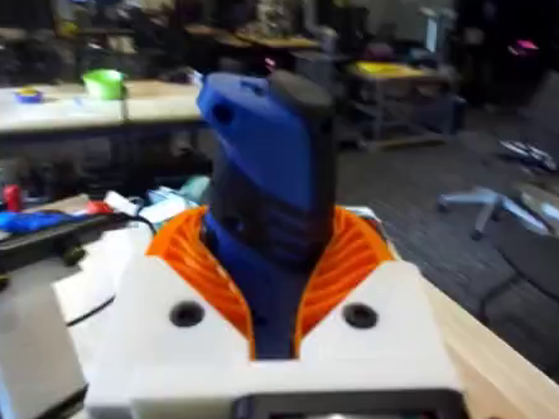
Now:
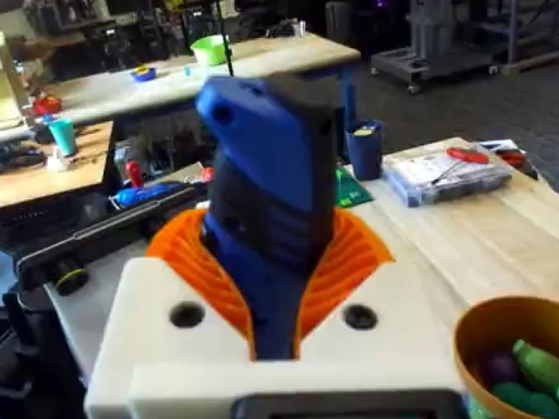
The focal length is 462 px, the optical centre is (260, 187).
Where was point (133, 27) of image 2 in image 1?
[19, 44]
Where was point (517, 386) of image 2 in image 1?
hidden
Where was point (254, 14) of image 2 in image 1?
[150, 55]
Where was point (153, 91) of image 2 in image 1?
[39, 115]
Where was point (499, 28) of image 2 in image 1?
[368, 109]
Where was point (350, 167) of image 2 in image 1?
hidden
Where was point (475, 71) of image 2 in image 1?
[346, 144]
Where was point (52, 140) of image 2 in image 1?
out of view
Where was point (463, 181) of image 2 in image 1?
hidden
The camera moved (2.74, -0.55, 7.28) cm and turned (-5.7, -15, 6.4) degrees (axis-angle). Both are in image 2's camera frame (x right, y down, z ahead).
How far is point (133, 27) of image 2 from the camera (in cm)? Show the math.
In image 1: (19, 44)
Lens distortion: small
Without the rotation = (19, 44) rotated by (5.7, 15, -6.4) degrees = (137, 29)
Parallax in x = 137 - 133 = 4 px, too small to triangulate
Depth: about 416.2 cm
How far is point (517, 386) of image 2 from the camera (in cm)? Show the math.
In image 1: hidden, so can't triangulate
Depth: about 41.1 cm
